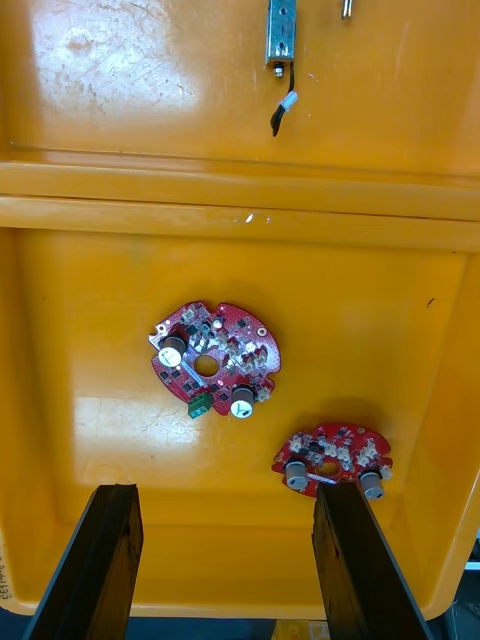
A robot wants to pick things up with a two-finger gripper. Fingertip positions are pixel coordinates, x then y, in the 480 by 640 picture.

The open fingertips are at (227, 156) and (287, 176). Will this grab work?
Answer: No

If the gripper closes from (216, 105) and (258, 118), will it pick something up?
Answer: No

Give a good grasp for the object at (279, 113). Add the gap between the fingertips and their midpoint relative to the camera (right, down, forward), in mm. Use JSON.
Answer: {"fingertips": [[251, 106], [297, 130]], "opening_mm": 28, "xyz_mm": [24, -104, 212]}

